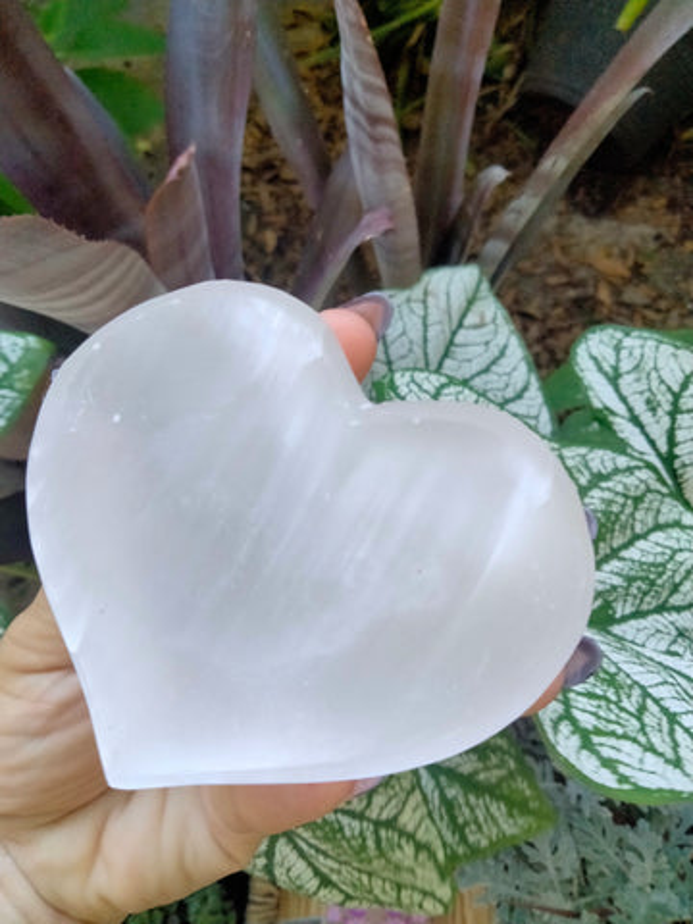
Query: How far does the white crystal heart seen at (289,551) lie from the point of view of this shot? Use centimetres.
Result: 26.8 centimetres
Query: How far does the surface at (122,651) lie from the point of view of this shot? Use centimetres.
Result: 27.2 centimetres
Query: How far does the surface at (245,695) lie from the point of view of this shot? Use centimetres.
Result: 27.0 centimetres
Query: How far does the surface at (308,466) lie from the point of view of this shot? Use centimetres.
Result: 26.9 centimetres
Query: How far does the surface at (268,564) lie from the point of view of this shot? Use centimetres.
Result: 26.8 centimetres
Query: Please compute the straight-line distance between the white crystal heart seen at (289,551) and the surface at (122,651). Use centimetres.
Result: 3.7 centimetres
